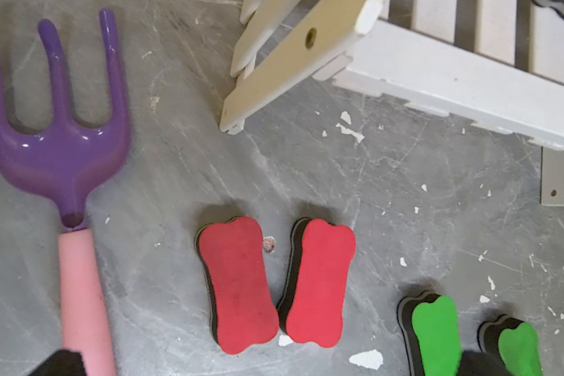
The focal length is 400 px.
Input: How wide is the red eraser at (x=244, y=314) where the fingers would close on it? Answer in m.
Output: 0.034 m
Input: Estimate the real-world distance between the red eraser at (x=244, y=314) and the purple garden fork at (x=54, y=164). Answer in m.
Output: 0.134 m
Input: What distance separates the purple garden fork from the camera? Answer in m.
Output: 0.220 m
